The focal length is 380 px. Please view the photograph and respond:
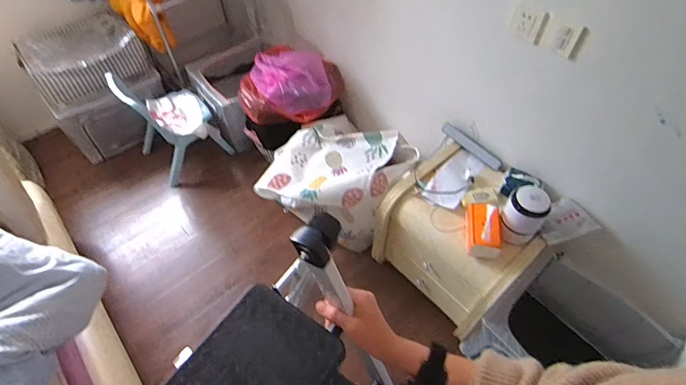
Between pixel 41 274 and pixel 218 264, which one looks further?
pixel 218 264

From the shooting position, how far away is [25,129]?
217.9cm

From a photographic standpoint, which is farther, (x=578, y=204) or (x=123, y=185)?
(x=123, y=185)

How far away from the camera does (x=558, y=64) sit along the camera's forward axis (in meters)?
1.086

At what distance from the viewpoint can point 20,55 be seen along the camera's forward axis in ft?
5.873

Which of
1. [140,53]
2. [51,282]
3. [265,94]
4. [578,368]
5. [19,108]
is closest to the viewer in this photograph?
[578,368]

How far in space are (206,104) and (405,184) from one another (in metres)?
1.233

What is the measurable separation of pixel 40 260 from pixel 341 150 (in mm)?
1063

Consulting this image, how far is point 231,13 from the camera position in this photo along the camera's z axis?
249.0cm

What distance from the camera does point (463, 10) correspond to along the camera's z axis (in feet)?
4.034

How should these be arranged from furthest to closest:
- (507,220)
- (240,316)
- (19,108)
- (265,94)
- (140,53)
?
(19,108) > (140,53) > (265,94) > (507,220) > (240,316)

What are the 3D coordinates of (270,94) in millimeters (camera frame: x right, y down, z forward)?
(-330, -447, 1749)

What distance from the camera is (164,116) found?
1.984 m

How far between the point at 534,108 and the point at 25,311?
150.1 cm

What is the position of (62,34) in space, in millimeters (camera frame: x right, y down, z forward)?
(-1388, -781, 1897)

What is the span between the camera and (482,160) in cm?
144.5

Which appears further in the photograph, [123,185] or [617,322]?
[123,185]

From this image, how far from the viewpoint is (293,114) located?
5.850ft

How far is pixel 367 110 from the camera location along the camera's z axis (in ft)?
6.285

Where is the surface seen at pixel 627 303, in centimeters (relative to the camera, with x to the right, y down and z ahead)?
(90.3, 35.2, 121.1)

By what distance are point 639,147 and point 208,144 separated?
6.570 ft

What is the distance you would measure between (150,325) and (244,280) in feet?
1.348

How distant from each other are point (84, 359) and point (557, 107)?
64.19 inches
